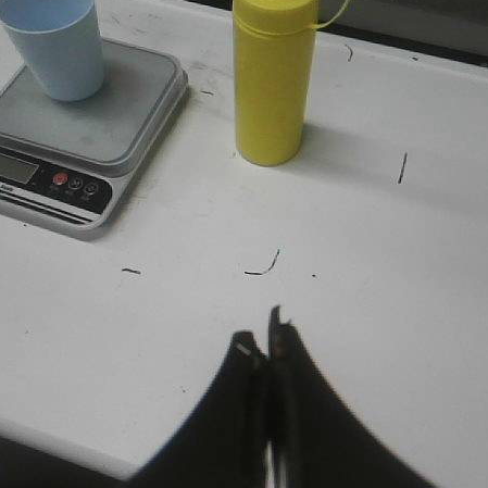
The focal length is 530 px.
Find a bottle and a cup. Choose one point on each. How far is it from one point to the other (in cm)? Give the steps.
Bottle: at (275, 8), depth ≈ 36.2 cm
Cup: at (46, 13), depth ≈ 45.5 cm
Gap in the image plane ≈ 19.3 cm
Depth gap = 45.5 - 36.2 = 9.3 cm
Distance = sqrt(gap in the image plane^2 + depth gap^2) = sqrt(19.3^2 + 9.3^2) = 21.4 cm
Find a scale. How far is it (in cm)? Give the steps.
Location: (53, 165)
Edges: (4, 88), (139, 172)
Span in the image = sqrt((139 - 4)^2 + (172 - 88)^2) = 159 px
True span ≈ 15.0 cm
Distance from the camera = focal length * true span / span in the image = 530 * 15.0 / 159 = 50.0 cm
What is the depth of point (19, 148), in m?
0.469
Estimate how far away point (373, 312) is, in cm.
42.2
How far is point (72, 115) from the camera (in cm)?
47.3
